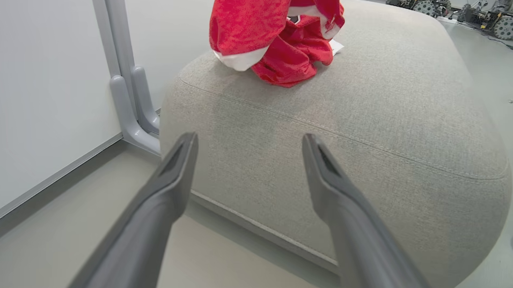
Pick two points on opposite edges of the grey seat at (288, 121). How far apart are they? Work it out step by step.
Actual size ≈ 52.0 cm
Endpoints: (165, 94), (511, 172)
Apparent size = √((511 - 165)² + (172 - 94)²) = 355 px
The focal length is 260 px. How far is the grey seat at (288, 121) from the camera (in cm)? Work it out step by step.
Depth = focal length · actual size / apparent size = 260 · 52.0 / 355 = 38.1 cm
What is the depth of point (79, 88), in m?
0.57
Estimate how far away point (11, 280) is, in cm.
45.7
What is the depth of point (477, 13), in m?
2.63
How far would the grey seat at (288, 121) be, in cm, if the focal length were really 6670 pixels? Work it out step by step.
Depth = focal length · actual size / apparent size = 6670 · 52.0 / 355 = 977.0 cm
